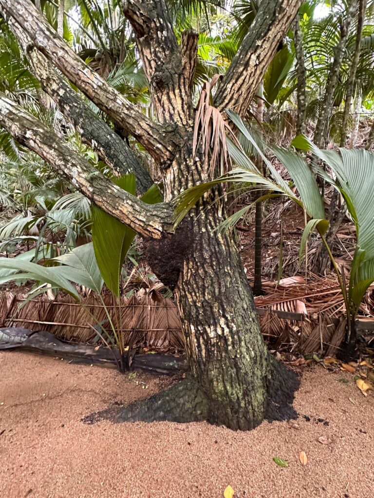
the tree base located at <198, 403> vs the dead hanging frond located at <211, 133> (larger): the tree base
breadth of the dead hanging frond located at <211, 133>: 27 centimeters
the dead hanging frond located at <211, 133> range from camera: 236 centimeters
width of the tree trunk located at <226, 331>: 53 centimeters
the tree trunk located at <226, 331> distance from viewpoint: 226 centimeters
